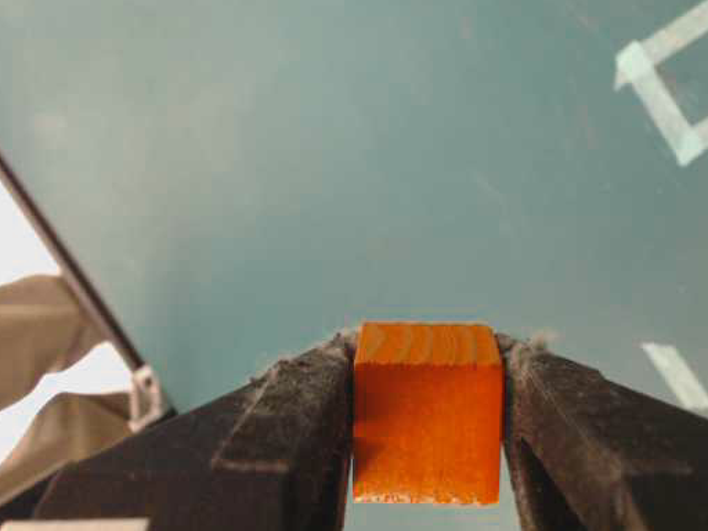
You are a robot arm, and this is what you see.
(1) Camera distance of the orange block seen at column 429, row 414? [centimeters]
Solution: 13.3 cm
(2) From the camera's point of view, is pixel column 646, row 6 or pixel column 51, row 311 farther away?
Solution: pixel column 51, row 311
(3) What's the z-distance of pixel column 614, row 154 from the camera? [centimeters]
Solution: 43.1 cm
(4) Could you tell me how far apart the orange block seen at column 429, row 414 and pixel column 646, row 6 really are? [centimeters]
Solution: 33.8 cm
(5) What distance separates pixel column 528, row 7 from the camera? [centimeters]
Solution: 42.5 cm
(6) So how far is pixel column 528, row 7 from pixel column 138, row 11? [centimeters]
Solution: 19.6 cm
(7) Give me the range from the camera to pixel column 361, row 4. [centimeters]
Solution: 44.2 cm
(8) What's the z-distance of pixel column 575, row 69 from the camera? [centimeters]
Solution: 42.7 cm
